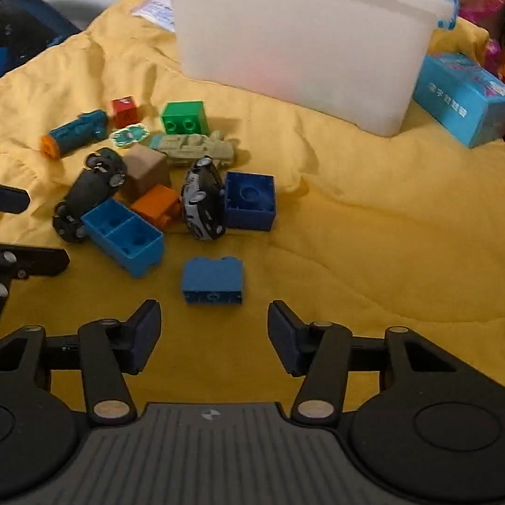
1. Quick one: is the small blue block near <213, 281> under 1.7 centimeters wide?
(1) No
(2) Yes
(1) No
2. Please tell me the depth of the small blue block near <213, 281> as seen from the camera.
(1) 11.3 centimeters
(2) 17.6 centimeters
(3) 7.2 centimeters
(2) 17.6 centimeters
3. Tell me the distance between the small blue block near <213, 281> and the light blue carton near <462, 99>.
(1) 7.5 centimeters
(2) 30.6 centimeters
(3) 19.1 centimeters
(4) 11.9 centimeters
(2) 30.6 centimeters
